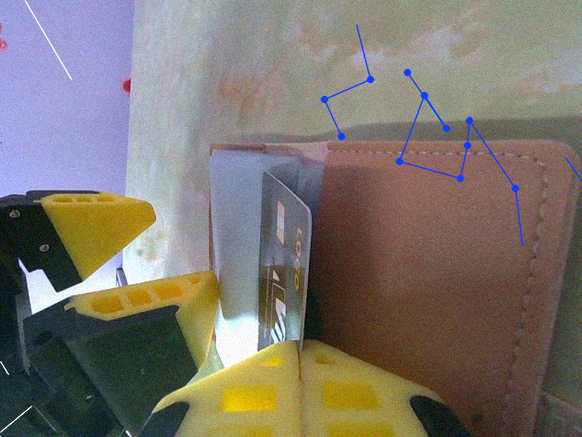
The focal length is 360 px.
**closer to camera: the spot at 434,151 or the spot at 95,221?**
spot at 434,151

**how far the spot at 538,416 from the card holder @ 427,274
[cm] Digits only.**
3.0

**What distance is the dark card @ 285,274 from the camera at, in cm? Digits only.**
10.8

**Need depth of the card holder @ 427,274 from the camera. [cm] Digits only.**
7.6

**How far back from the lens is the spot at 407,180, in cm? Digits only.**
8.0

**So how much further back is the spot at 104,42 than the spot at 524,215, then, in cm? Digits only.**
50.0

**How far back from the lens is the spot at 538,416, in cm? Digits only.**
6.1

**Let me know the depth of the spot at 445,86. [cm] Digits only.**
7.7

